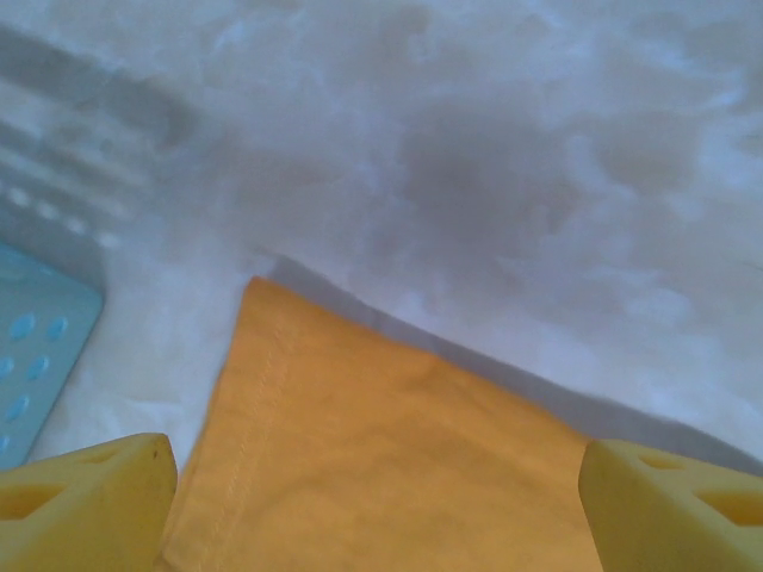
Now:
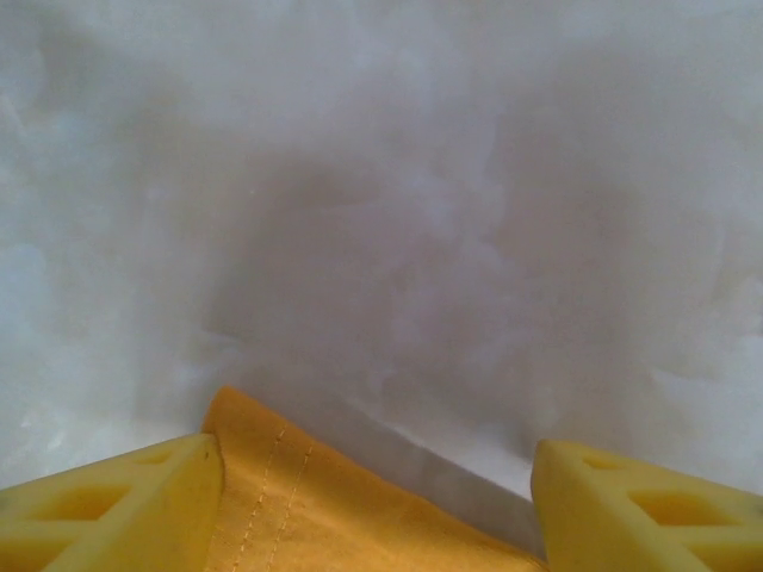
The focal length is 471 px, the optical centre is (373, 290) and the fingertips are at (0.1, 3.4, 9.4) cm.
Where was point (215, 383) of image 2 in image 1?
[253, 279]
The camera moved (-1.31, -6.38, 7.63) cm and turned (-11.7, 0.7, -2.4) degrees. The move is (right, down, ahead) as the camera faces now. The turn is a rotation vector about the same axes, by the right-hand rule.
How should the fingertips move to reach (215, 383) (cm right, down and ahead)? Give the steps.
Same point in image 1: (253, 279)
Lens distortion: small
With the camera's turn undone = (253, 279) rotated by (11.7, -0.7, 2.4) degrees = (246, 175)
Shift in y = 175 - 383 = -208 px
Pixels from centre = 175 - 290 = -115 px
Depth = (focal length · move down - pixels from centre · move ahead) / shift = (471 · (-6.38) - (-115) · 7.63) / (-208) = (-3004.98 - (-877.45)) / (-208) = -2127.53 / (-208) = 10.2 cm
Right of the camera = (x - centre x) · depth / focal length = (215 - 373) · 10.2 / 471 = -3.4 cm
Down from the camera = (y - centre y) · depth / focal length = (383 - 290) · 10.2 / 471 = 2.0 cm
Offset = (right, down, depth) - fingertips = (-3.4, 2.0, 10.2) - (0.1, 3.4, 9.4) = (-3.5, -1.4, 0.8) cm
Would closing now pinch that exact spot? maybe
